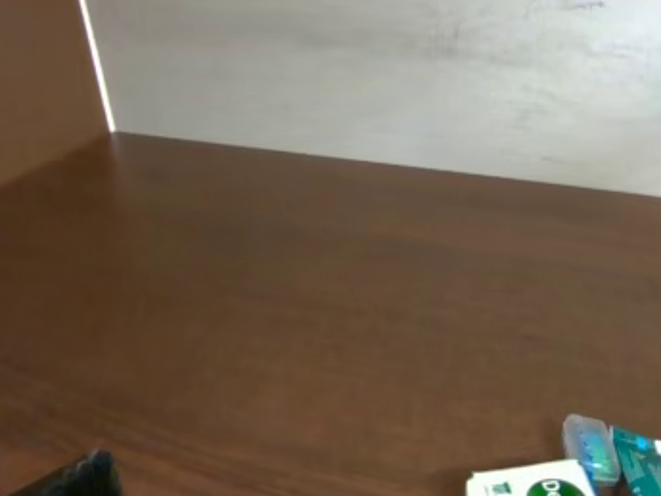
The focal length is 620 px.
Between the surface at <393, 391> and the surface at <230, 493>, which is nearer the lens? the surface at <230, 493>
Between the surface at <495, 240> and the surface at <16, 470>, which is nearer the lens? the surface at <16, 470>
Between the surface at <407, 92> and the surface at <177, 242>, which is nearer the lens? the surface at <177, 242>
